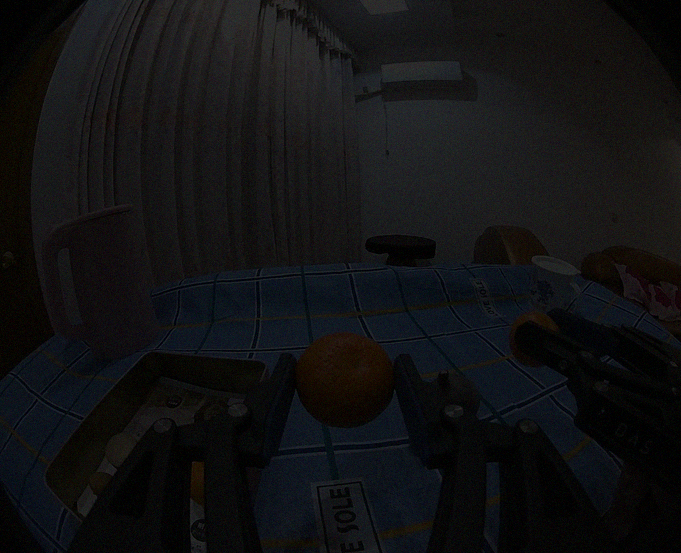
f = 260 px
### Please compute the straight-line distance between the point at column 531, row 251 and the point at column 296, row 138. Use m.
1.63 meters

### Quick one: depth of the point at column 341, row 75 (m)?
1.84 meters

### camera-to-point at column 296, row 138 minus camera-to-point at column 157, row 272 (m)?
0.66 meters

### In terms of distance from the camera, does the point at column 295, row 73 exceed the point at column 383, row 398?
Yes

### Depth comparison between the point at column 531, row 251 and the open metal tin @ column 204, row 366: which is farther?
The point at column 531, row 251

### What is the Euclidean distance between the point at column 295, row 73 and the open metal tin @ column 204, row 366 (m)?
1.97 meters

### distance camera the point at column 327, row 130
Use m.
1.87 meters

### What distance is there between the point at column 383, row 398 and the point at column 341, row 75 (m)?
2.73 meters

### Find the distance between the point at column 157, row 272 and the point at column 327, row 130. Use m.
1.72 meters

